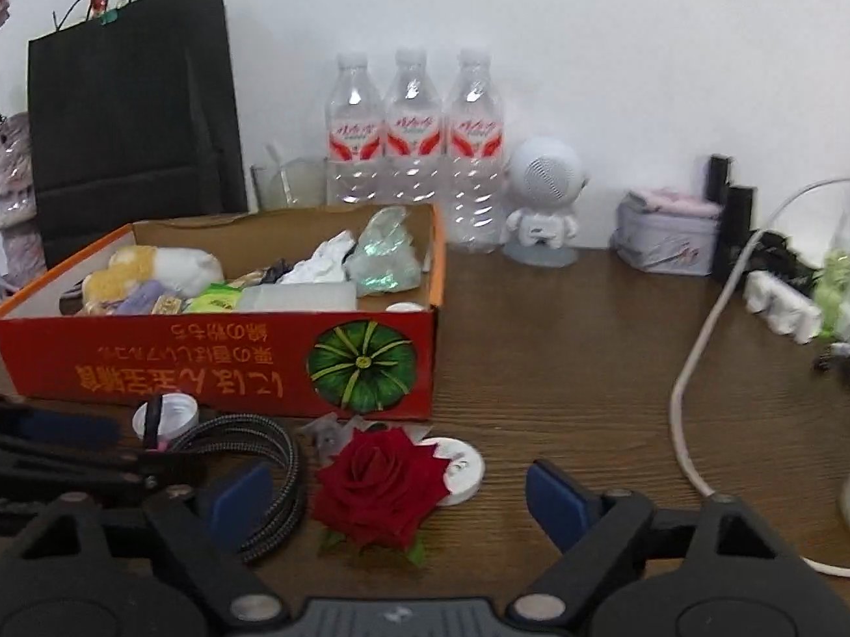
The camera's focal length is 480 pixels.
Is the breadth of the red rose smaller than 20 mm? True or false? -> False.
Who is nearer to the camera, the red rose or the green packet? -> The red rose.
